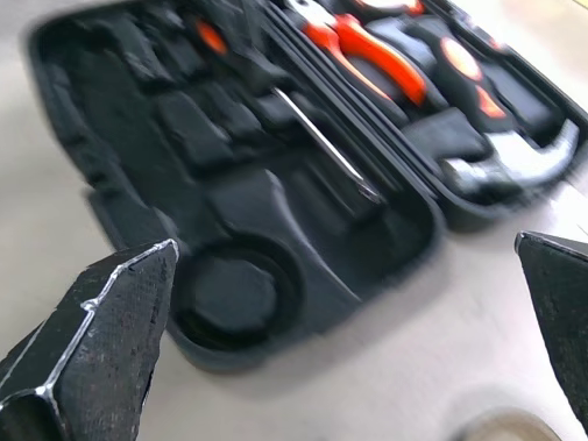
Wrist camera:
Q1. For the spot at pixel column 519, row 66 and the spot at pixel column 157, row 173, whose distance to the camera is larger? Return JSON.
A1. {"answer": "spot at pixel column 519, row 66"}

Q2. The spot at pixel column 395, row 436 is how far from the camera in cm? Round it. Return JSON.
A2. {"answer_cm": 18}

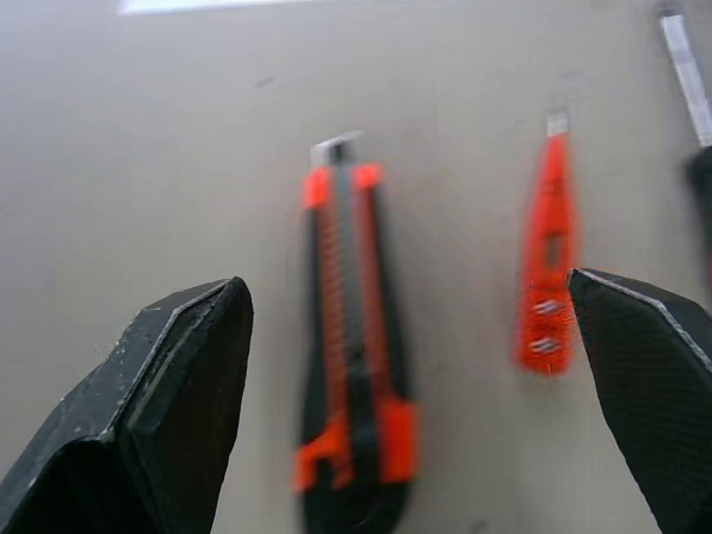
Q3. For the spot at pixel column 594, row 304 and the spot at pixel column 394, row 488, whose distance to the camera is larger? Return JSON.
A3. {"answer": "spot at pixel column 394, row 488"}

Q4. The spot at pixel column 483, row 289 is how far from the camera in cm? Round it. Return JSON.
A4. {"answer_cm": 17}

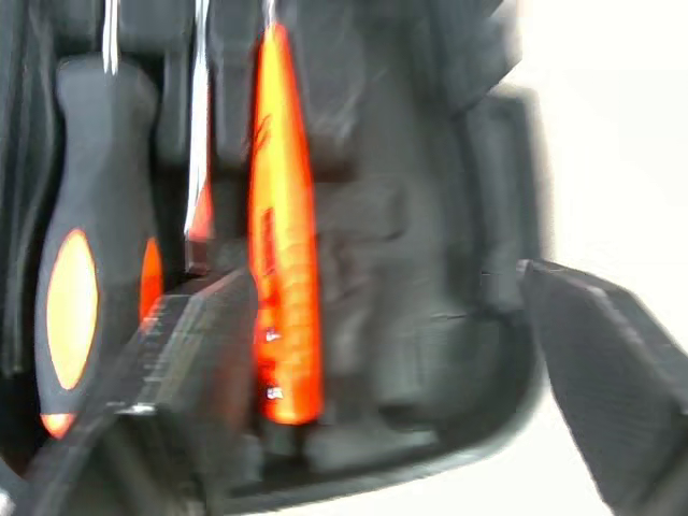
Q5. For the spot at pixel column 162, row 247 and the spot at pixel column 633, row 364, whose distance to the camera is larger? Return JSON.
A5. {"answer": "spot at pixel column 162, row 247"}

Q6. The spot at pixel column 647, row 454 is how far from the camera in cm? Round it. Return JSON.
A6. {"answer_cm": 6}

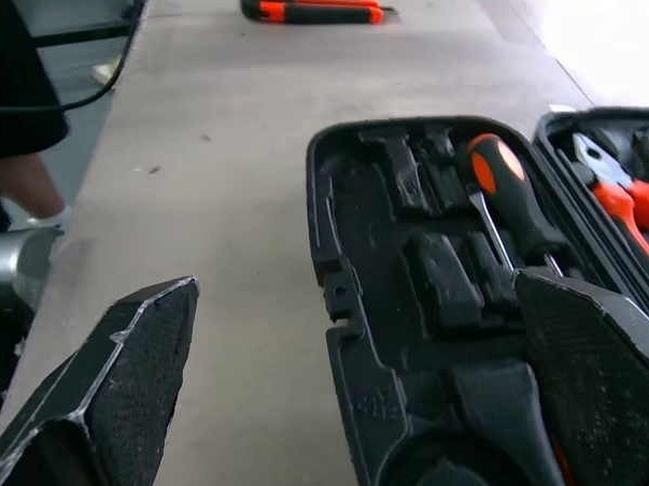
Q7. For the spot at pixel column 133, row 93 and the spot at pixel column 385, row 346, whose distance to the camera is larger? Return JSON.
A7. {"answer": "spot at pixel column 133, row 93"}

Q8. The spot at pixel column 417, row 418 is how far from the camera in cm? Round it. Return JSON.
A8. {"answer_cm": 17}

